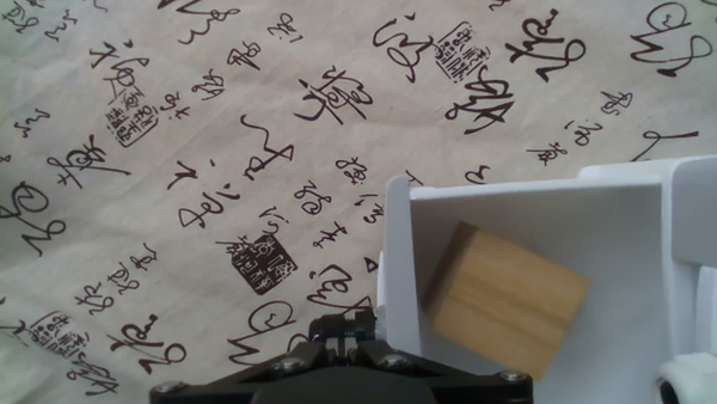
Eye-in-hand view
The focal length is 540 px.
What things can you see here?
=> A wooden block, a white container, a black gripper and a calligraphy-covered surface.
Compute the depth of pixel (230,233) in camera coordinates.
=> 33.0 cm
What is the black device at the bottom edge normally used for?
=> Gripping and picking up objects.
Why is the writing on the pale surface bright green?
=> It isn't green; it's dark brown or black.
